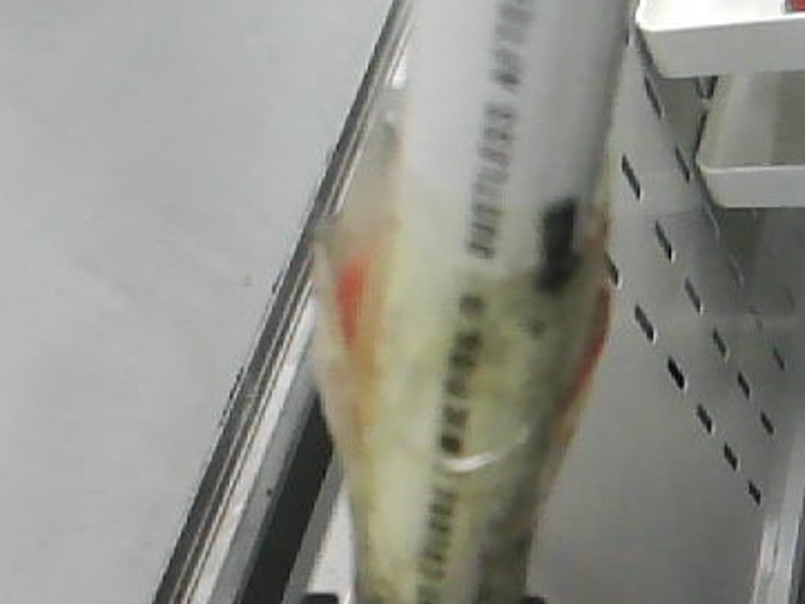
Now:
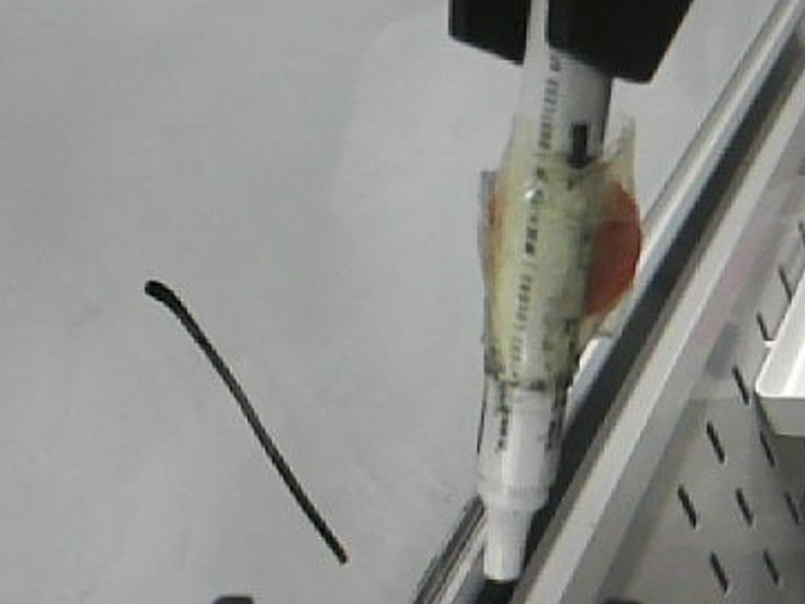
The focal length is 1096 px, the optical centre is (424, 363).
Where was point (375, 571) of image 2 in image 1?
[143, 425]
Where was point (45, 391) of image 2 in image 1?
out of view
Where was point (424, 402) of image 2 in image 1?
[179, 145]
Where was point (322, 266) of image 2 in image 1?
out of view
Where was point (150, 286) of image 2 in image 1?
out of view
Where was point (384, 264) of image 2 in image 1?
out of view
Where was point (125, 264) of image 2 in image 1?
out of view
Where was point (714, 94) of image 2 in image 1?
out of view
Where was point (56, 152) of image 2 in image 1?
out of view
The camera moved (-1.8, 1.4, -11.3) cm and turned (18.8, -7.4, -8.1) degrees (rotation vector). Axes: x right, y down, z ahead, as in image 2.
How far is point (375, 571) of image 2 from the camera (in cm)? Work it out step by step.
Match in image 1: (143, 425)
Lens distortion: small
Corrected for the turn = (143, 425) rotated by (-18.8, 7.4, 8.1) degrees = (244, 766)
Shift in y = 766 - 571 = 195 px
Pixels from centre = 766 - 363 = 403 px
Depth = (focal length × move down - pixels from centre × move ahead) / shift = (1096 × 1.4 - 403 × (-11.3)) / 195 = (1534.4 - (-4553.9)) / 195 = 6088.3 / 195 = 31.2 cm
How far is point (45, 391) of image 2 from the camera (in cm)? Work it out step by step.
Match in image 1: out of view, so can't triangulate
Estimated depth ≈ 24.0 cm
